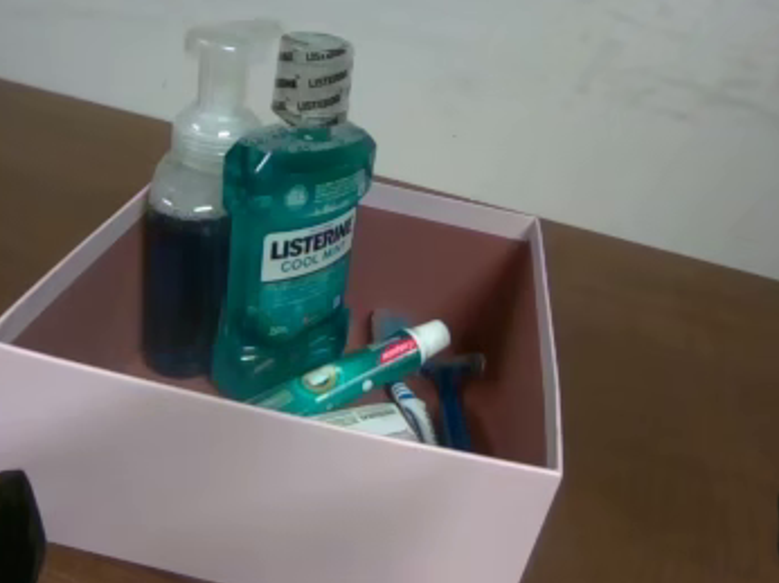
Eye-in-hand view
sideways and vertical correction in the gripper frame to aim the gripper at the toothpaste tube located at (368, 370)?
left 14mm / down 139mm

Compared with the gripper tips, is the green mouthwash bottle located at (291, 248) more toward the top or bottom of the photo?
top

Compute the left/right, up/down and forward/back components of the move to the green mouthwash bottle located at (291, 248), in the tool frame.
left 46mm / down 65mm / forward 220mm

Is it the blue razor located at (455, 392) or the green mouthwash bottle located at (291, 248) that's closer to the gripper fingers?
the green mouthwash bottle

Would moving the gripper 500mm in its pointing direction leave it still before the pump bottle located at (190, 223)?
nope

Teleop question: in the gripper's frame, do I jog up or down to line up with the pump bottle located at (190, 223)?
down

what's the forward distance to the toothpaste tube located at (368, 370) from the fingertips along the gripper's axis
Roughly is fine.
235mm

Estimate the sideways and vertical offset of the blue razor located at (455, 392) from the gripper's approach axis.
right 33mm / down 165mm

